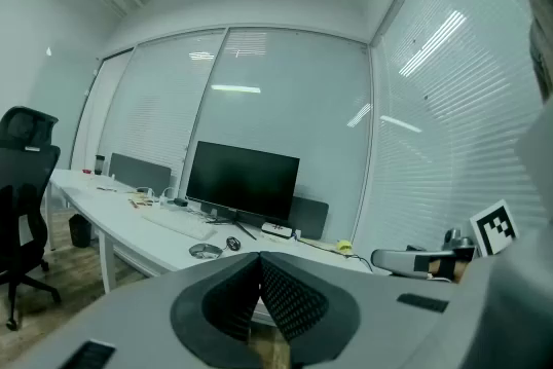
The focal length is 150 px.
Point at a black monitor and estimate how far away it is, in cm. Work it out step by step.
Position in the image: (242, 180)
Edge pixels: (192, 168), (293, 190)
Size in pixels = √((293 - 192)² + (190 - 168)²) = 103 px
Actual size ≈ 60.5 cm
Distance from the camera = focal length · actual size / size in pixels = 150 · 60.5 / 103 = 88.1 cm
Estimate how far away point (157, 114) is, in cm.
114.8
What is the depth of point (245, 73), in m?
1.07
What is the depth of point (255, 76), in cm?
105.5
